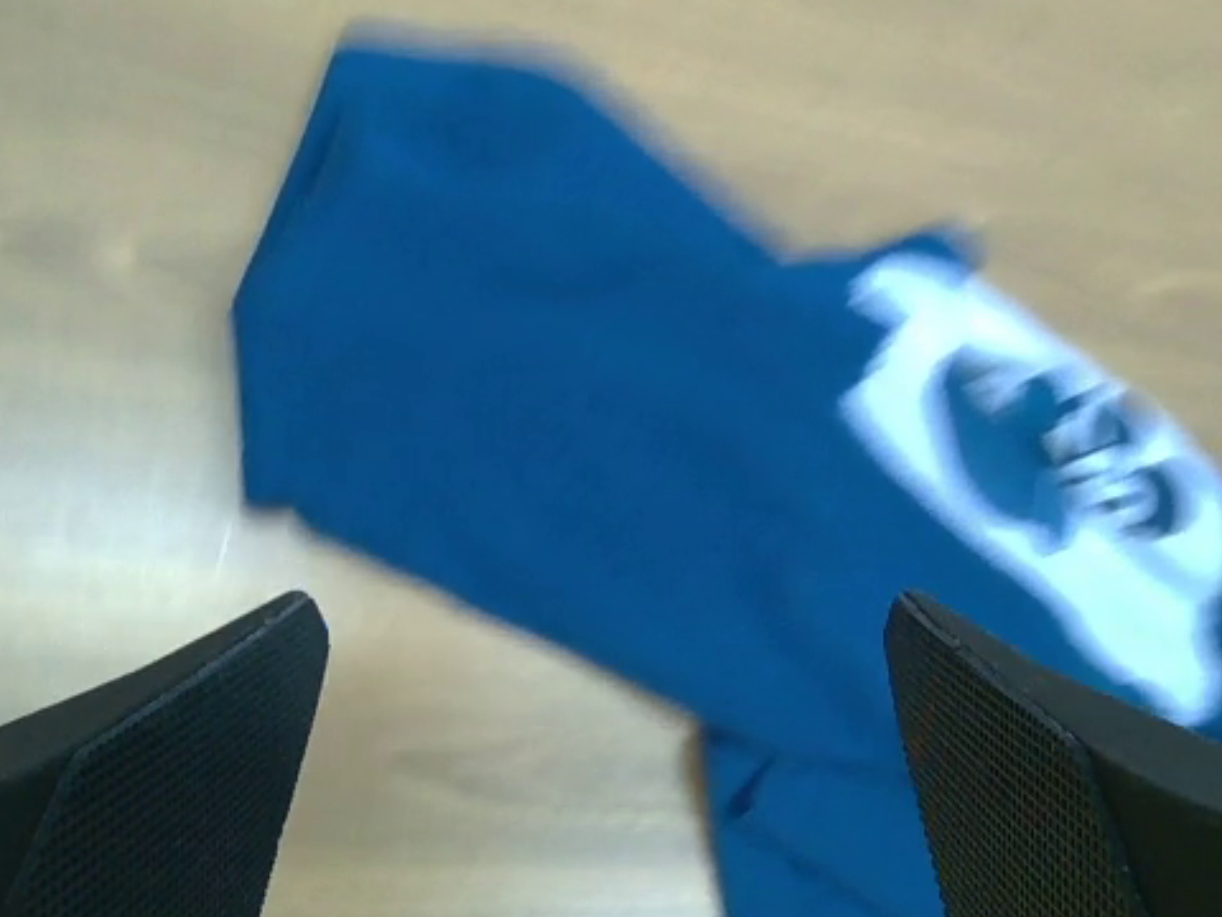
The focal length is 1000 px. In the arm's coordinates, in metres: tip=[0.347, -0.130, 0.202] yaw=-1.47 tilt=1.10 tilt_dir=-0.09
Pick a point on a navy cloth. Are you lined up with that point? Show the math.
Navy cloth: pixel (540, 380)
Spot straight below the gripper: (420, 654)
Error right in the image ≈ 0.032 m
Error up in the image ≈ 0.087 m
Image right, in the arm's axes = (cos(yaw), sin(yaw)) = (cos(-1.47), sin(-1.47)) = (0.101, -0.995)
Image up, in the arm's axes = (-sin(yaw), cos(yaw)) = (0.995, 0.101)
Move = error right · image right + error up · image up = 0.032 · (0.101, -0.995) + 0.087 · (0.995, 0.101) = (0.090, -0.023) m
Target = tip + move = (0.347, -0.130) + (0.090, -0.023) = (0.437, -0.153) m
Length of the move = √(0.090² + (-0.023)²) = 0.093 m
Lined up (within 0.02 m)? 0.093 ≥ 0.02, so no
